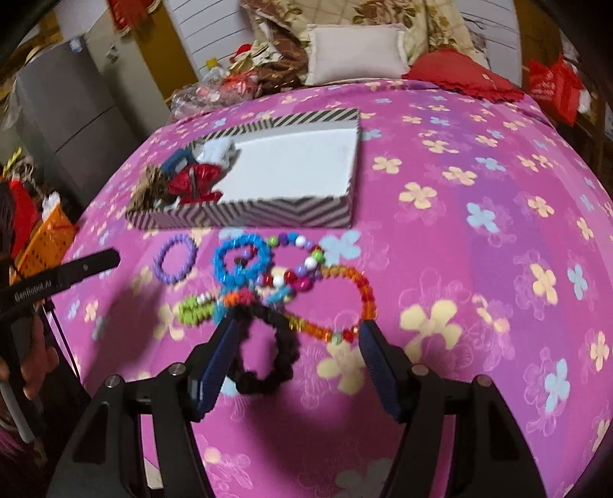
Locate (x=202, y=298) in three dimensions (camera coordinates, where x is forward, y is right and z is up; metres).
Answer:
(0.183, -0.078, -0.030)

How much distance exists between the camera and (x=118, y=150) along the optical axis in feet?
3.444

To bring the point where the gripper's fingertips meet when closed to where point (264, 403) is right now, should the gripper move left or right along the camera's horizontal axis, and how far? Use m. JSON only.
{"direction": "left", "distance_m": 0.021}

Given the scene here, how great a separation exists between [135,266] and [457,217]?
381 millimetres

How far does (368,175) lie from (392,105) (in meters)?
0.280

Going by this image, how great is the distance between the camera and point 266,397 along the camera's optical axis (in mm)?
136

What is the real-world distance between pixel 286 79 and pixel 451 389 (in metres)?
1.028

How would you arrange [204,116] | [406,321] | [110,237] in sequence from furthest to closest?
1. [204,116]
2. [110,237]
3. [406,321]

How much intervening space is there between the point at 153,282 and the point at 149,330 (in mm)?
62

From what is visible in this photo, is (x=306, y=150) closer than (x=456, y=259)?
No

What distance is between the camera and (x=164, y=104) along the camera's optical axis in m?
1.169

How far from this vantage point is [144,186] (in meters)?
0.300

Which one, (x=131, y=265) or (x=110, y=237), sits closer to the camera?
(x=131, y=265)

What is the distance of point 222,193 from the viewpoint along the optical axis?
0.291m

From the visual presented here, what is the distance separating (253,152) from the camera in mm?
350

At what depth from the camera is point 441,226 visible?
0.177 meters

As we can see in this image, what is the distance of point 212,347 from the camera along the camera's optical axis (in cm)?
8.7

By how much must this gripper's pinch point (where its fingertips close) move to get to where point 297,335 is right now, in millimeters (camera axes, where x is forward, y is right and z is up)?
(29, 0, -14)

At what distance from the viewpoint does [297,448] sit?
0.363 feet

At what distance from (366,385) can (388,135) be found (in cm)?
32.6

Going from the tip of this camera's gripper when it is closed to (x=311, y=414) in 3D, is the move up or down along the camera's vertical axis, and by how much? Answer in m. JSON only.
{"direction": "down", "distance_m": 0.057}

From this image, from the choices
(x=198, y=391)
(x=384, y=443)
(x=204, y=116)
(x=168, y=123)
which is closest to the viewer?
(x=198, y=391)

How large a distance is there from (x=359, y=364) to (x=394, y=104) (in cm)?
48.8

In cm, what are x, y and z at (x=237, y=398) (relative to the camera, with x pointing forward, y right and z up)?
(13.9, -4.0, -9.4)

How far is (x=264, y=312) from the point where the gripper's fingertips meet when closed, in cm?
3.7

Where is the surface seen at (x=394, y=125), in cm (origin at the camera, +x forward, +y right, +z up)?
(31.0, 16.1, 22.3)

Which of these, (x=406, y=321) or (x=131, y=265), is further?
(x=131, y=265)
